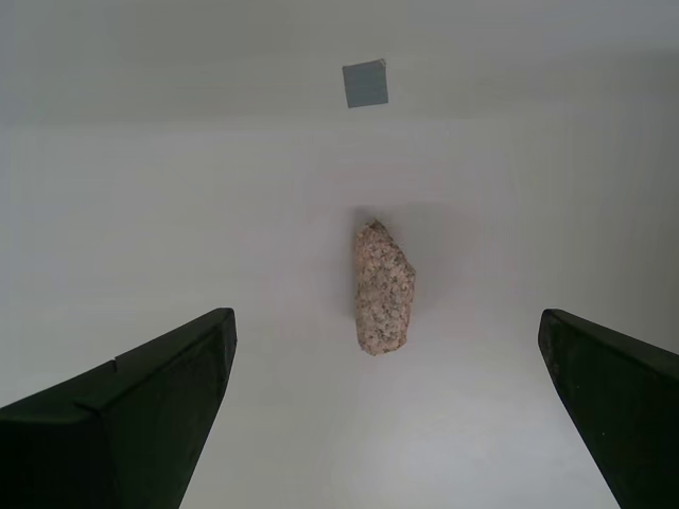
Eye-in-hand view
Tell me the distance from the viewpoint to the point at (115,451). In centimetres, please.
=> The point at (115,451) sits about 6.1 cm away.
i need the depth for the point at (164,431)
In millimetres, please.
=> 74 mm.
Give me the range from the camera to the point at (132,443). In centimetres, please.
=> That's 6.5 cm.
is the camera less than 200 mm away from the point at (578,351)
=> Yes.
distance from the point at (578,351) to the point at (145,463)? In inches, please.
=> 3.4 in or so.
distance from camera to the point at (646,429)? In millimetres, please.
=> Looks like 73 mm.
